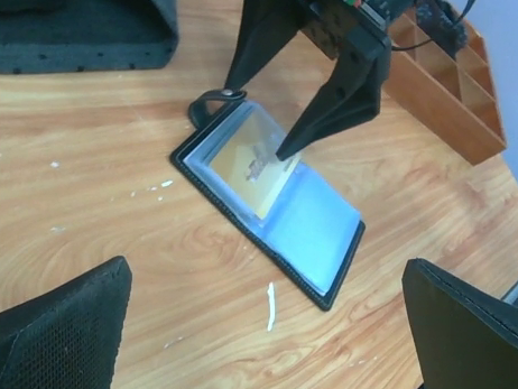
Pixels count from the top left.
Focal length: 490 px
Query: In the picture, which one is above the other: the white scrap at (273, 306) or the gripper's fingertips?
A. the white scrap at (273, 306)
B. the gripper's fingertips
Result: B. the gripper's fingertips
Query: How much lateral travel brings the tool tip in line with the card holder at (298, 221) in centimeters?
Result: 2.0cm to the right
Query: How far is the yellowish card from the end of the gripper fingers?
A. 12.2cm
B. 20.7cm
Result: B. 20.7cm
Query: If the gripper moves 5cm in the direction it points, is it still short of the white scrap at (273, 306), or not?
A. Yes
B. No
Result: A. Yes
